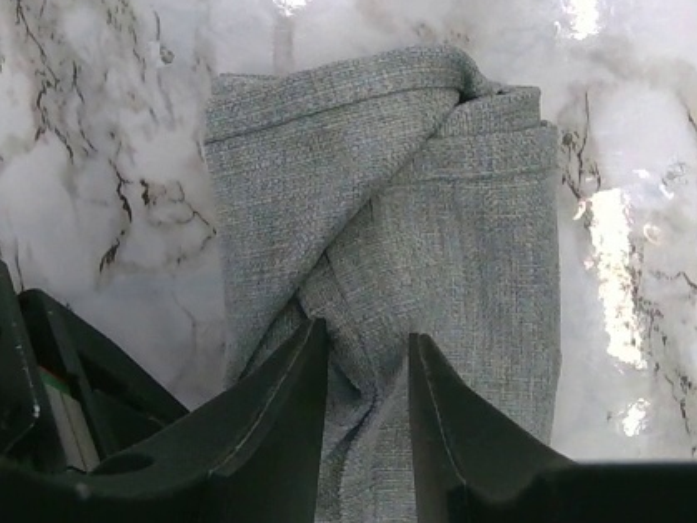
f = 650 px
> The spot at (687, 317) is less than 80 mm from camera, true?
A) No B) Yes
A)
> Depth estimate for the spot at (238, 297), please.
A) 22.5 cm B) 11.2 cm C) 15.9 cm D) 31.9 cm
C)
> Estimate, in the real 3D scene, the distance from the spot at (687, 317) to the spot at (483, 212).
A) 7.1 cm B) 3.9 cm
A)
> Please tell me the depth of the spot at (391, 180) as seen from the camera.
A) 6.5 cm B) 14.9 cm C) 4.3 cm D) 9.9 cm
B)
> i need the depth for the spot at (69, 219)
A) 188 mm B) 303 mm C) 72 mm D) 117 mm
A)
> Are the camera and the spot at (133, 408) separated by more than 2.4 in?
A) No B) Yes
B)
